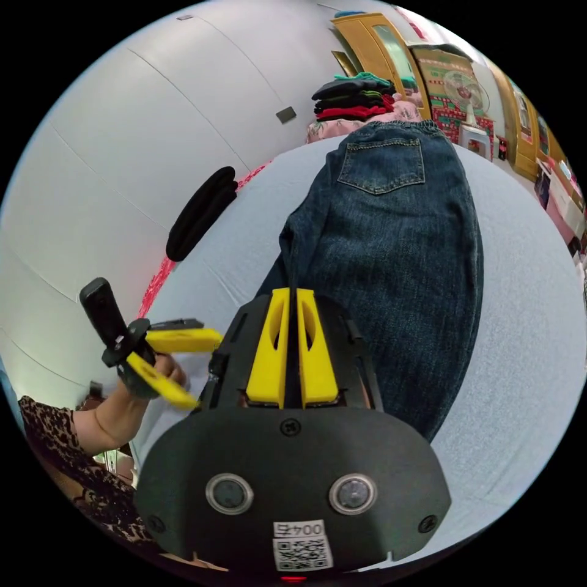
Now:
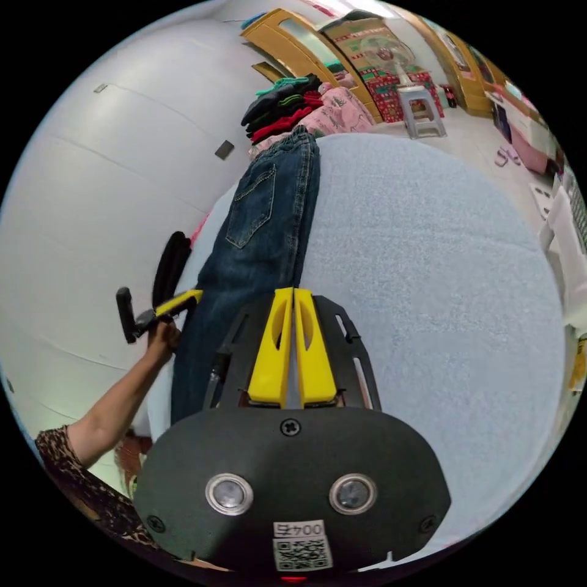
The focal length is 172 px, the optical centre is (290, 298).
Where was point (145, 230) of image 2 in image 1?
[177, 164]
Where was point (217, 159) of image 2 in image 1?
[277, 121]
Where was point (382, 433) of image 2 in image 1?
on the gripper
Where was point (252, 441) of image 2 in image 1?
on the gripper
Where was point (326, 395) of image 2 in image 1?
on the gripper
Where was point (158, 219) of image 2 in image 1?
[196, 157]
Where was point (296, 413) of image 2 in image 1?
on the gripper
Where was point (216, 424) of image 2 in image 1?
on the gripper
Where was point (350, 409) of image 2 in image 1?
on the gripper
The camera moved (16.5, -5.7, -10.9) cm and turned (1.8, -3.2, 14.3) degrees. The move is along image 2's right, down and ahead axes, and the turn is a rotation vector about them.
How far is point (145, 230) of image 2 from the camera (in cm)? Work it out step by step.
Match in image 1: (177, 164)
Lens distortion: too large to triangulate
Estimated depth ~ 59.2 cm
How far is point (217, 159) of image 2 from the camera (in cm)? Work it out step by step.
Match in image 1: (277, 121)
Lens distortion: too large to triangulate
Estimated depth ~ 74.5 cm
